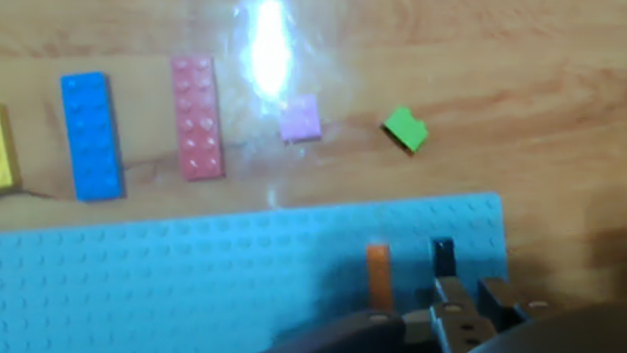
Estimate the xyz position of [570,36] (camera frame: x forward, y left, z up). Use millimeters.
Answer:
(289, -110, 60)

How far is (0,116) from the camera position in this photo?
27.7cm

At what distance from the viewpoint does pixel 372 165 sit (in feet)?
0.946

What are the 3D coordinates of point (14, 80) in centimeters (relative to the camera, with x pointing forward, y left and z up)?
(28.4, 11.8, 3.8)

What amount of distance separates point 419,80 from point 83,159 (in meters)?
0.138

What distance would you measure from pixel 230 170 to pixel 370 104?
2.51 inches

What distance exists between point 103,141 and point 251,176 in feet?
0.192

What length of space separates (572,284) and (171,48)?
0.635 ft

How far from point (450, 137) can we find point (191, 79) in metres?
0.108

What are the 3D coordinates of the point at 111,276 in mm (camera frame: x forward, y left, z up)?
(284, 79, -39)

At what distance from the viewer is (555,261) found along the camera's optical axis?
0.291 metres

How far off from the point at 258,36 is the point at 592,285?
176 millimetres

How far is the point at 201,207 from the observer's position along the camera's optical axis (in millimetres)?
287

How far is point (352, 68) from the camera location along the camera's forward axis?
28.7 centimetres

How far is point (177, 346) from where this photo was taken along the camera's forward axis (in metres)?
0.284

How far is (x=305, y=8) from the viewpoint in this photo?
0.286 m

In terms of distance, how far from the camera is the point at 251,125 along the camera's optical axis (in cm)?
28.7

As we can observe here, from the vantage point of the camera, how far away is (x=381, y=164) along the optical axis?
0.946ft
